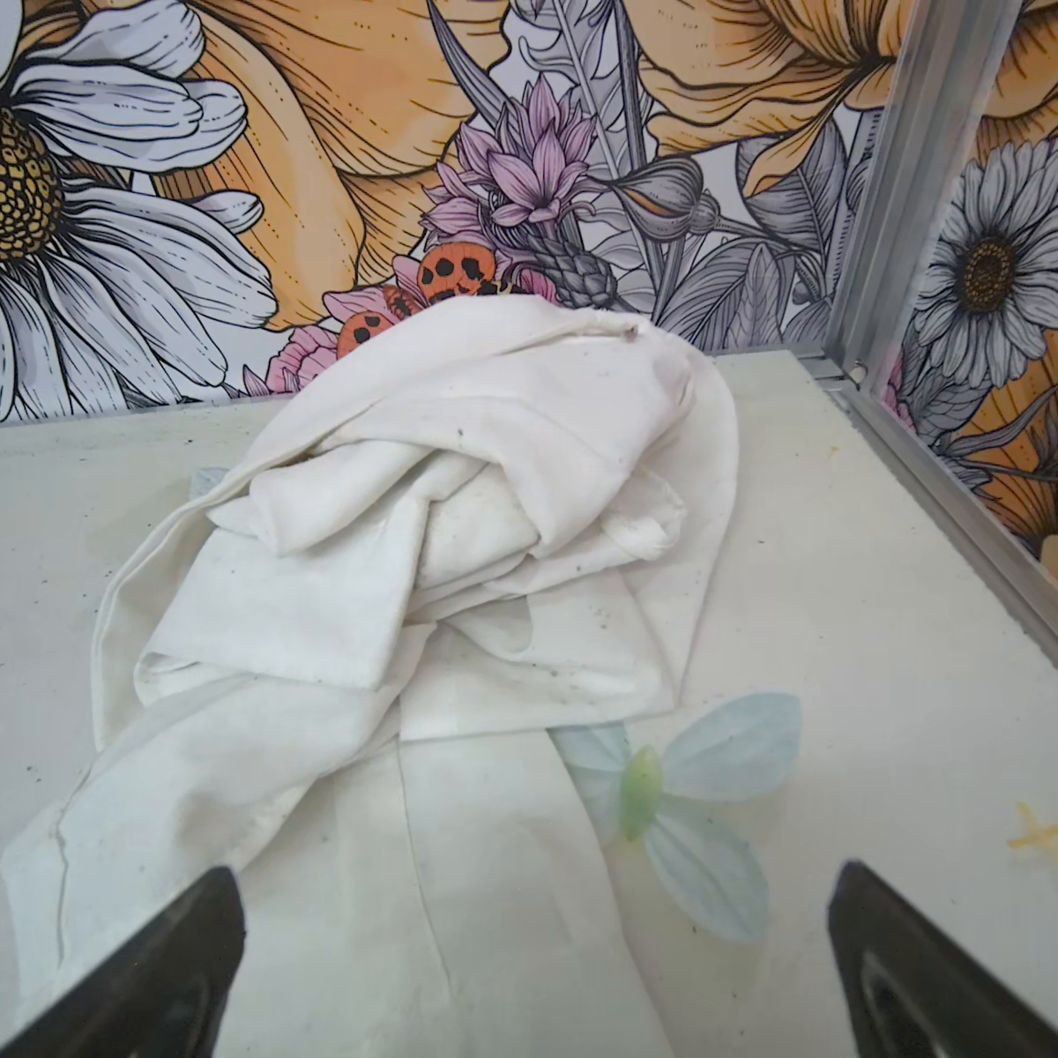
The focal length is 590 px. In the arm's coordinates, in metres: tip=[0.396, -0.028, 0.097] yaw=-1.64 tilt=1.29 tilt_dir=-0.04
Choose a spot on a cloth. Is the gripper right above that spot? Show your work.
Cloth: at (424, 589)
Going straight down, the gripper lands at: (551, 1031)
Offset right in the image ≈ -0.036 m
Offset up in the image ≈ 0.098 m
Image right, in the arm's axes = (cos(yaw), sin(yaw)) = (cos(-1.64), sin(-1.64)) = (-0.069, -0.998)
Image up, in the arm's axes = (-sin(yaw), cos(yaw)) = (0.998, -0.069)
Move = offset right × image right + offset up × image up = -0.036 × (-0.069, -0.998) + 0.098 × (0.998, -0.069) = (0.100, 0.029) m
Goal = tip + move = (0.396, -0.028) + (0.100, 0.029) = (0.496, 0.001) m
Distance to move = √(0.100² + 0.029²) = 0.104 m
Lined up (within 0.02 m)? 0.104 ≥ 0.02, so no
